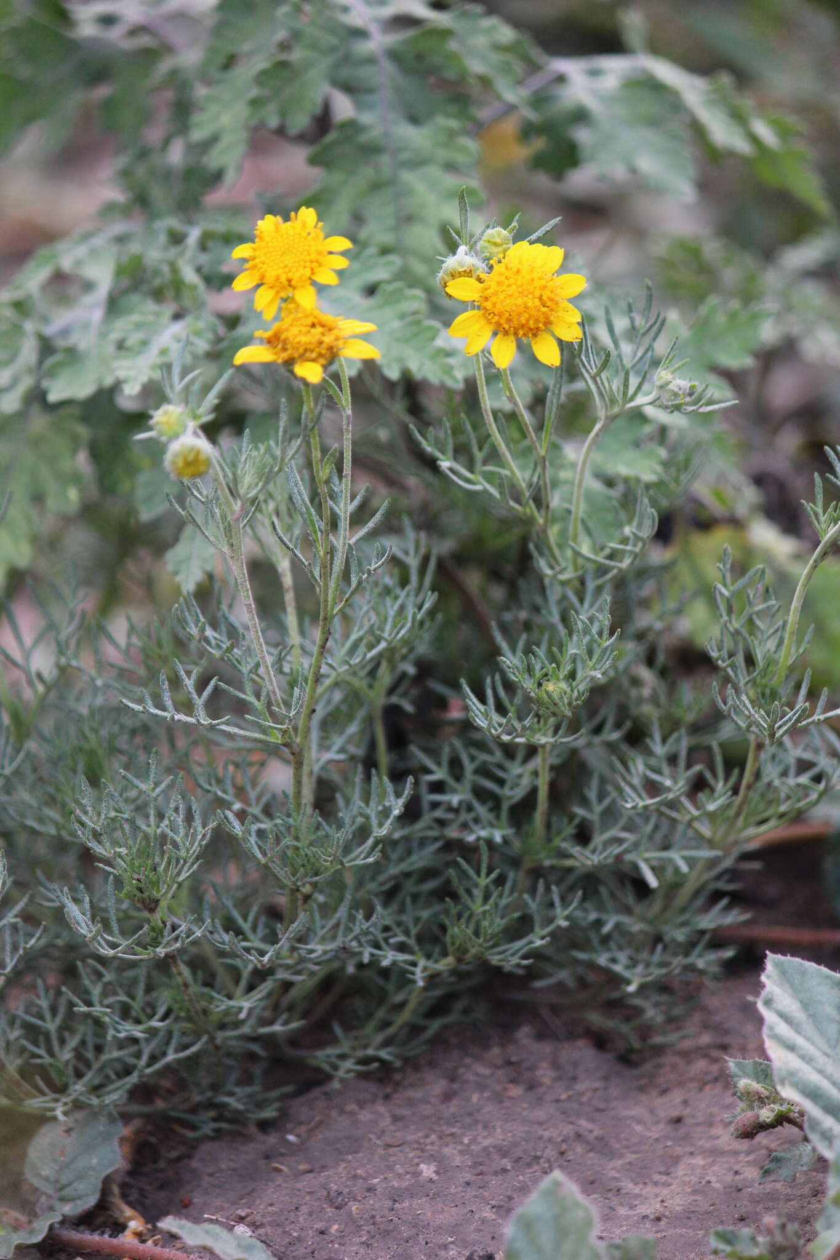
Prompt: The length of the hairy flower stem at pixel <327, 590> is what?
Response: 10.9 cm.

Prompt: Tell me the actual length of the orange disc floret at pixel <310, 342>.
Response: 3.0 cm.

